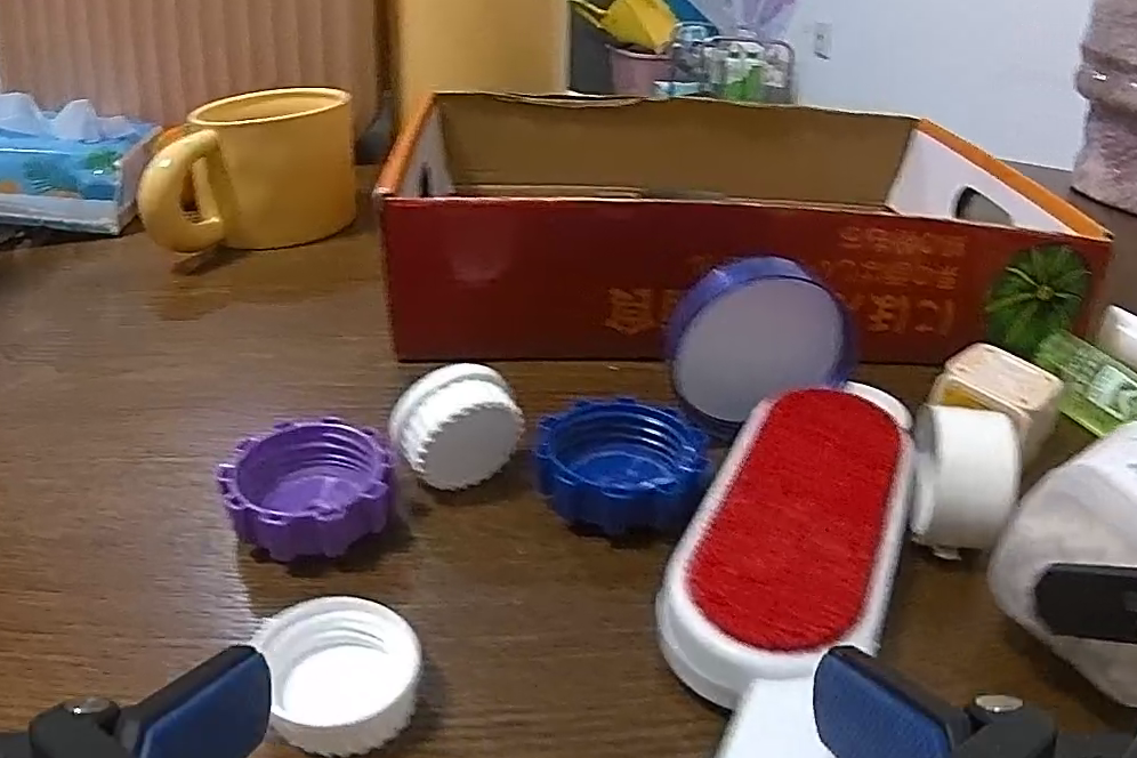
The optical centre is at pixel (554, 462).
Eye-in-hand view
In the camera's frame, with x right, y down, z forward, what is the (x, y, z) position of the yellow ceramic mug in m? (-0.156, -0.150, 0.432)
